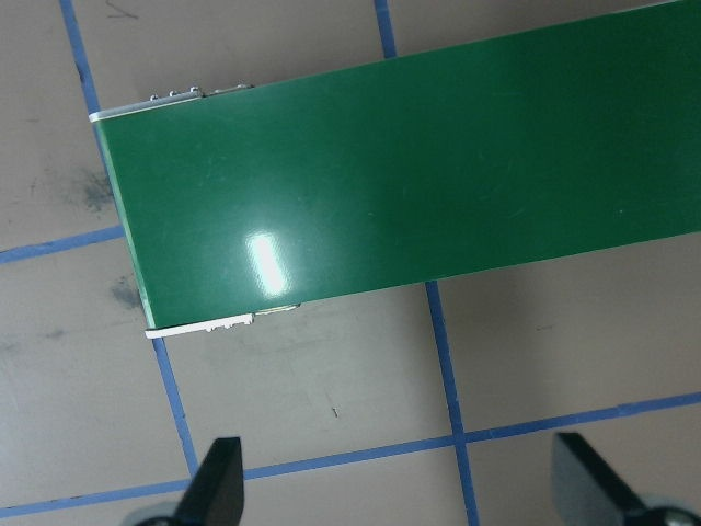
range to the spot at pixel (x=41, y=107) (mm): 412
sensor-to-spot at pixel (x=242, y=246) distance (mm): 354
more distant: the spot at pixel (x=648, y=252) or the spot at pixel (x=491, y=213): spot at pixel (x=648, y=252)
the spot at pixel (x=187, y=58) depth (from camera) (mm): 401
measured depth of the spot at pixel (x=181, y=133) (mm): 341
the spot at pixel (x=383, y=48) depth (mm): 393
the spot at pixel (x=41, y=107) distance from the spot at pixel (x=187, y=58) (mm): 130
